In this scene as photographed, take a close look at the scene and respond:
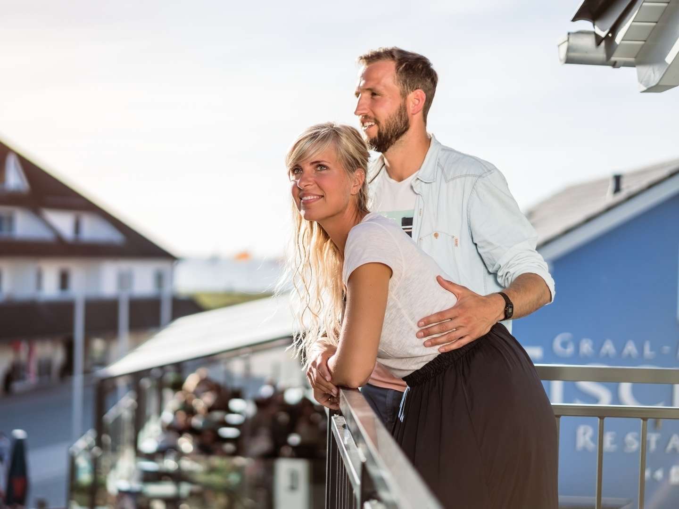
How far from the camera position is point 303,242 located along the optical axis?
2045 millimetres

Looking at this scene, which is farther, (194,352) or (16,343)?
(16,343)

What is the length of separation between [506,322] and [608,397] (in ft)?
16.8

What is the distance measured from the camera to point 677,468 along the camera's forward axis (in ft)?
22.8

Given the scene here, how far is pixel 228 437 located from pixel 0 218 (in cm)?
1891

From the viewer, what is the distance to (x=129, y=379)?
11.6 m

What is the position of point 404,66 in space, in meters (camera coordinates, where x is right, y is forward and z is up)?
(0.18, 2.32, 0.52)

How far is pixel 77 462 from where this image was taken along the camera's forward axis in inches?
368

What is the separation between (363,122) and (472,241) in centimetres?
44

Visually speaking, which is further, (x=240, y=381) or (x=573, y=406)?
(x=240, y=381)

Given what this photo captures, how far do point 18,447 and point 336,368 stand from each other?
9522 millimetres

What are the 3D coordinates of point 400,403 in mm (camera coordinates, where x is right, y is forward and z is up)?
(142, 1941, -346)

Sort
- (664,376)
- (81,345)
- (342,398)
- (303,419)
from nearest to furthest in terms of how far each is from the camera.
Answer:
(342,398)
(664,376)
(303,419)
(81,345)

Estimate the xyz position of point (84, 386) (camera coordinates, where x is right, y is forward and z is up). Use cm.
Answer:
(-873, 2858, -452)

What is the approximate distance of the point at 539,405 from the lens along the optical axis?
1.69m

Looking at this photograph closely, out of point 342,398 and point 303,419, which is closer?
point 342,398

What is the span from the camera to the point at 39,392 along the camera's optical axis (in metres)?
26.5

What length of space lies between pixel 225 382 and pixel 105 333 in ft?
51.3

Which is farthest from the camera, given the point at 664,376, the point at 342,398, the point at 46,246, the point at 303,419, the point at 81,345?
the point at 46,246

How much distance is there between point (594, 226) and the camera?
745 cm

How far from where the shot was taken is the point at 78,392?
61.1 feet

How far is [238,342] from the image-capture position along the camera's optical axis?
1014cm

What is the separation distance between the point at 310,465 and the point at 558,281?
3003 millimetres
